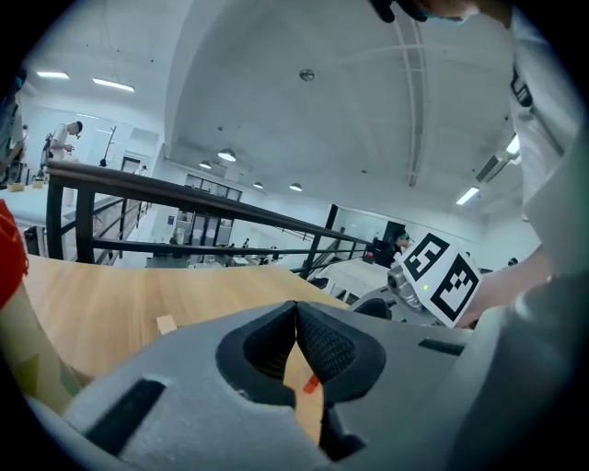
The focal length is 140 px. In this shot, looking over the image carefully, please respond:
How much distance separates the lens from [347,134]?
2.879 m

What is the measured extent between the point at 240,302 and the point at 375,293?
33.4 cm

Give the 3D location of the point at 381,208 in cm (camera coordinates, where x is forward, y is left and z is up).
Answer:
(456.0, -318.1, 93.6)

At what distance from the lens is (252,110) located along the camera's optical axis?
2.598m

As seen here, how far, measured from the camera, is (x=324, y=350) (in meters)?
0.070

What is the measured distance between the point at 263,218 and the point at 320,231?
63.9 cm

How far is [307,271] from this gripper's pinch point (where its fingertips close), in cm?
121.5

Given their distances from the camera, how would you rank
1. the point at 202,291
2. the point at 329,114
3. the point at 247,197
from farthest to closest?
the point at 247,197 > the point at 329,114 > the point at 202,291

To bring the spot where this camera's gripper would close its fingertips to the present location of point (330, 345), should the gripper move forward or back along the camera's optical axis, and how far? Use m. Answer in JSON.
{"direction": "back", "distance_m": 0.043}

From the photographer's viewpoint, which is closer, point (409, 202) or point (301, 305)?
point (301, 305)

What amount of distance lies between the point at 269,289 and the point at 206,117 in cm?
471.6

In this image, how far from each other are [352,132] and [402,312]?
3.862m

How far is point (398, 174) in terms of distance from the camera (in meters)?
3.711

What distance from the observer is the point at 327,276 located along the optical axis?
1.076 meters

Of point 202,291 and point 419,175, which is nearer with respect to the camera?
point 202,291

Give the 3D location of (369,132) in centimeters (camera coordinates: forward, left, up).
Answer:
(258.9, -175.1, 235.9)

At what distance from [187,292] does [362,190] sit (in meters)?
5.610

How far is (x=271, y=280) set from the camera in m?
0.540

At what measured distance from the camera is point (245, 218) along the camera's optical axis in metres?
0.657

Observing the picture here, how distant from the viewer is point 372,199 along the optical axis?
15.356 feet

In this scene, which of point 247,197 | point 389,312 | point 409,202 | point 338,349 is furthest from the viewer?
point 247,197

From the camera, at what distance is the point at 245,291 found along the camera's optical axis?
410 mm

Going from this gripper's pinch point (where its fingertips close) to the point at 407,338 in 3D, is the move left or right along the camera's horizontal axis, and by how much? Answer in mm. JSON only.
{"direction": "right", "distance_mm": 47}

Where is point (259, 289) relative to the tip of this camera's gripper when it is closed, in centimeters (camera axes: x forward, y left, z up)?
(33.7, 12.8, -13.6)

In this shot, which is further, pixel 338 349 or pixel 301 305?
pixel 301 305

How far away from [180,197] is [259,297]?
0.444 m

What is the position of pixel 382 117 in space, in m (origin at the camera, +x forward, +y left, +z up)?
(2.038, -1.783, 2.368)
